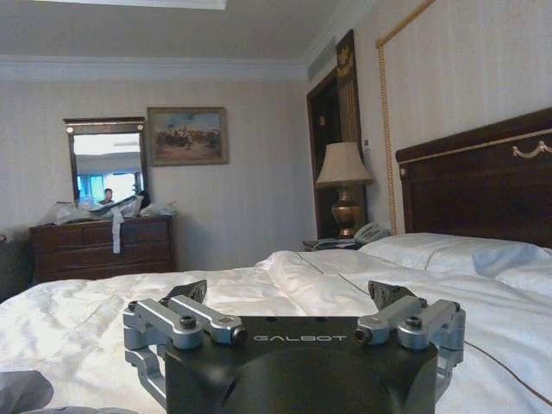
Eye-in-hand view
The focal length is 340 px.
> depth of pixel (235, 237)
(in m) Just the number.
3.75
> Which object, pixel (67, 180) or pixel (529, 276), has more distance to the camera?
pixel (67, 180)
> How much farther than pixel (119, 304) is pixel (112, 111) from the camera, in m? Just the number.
2.26
